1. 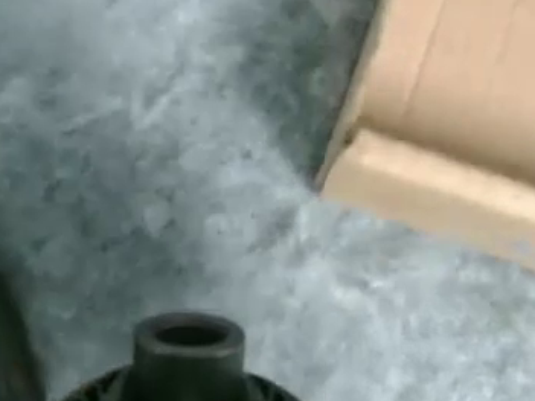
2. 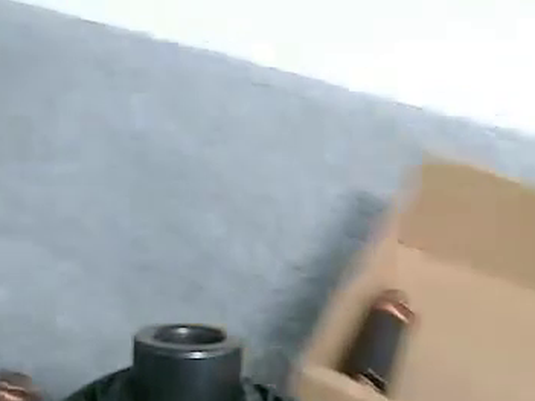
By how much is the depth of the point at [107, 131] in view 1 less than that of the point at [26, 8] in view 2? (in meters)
0.347
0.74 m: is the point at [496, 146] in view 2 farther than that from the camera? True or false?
False
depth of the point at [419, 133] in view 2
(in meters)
0.428
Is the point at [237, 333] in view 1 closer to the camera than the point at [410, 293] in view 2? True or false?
True
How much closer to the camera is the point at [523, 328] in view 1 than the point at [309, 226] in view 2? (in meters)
0.187
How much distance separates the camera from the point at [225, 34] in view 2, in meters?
0.477
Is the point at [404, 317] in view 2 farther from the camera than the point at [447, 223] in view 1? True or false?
True
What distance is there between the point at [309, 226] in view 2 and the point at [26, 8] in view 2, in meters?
0.299
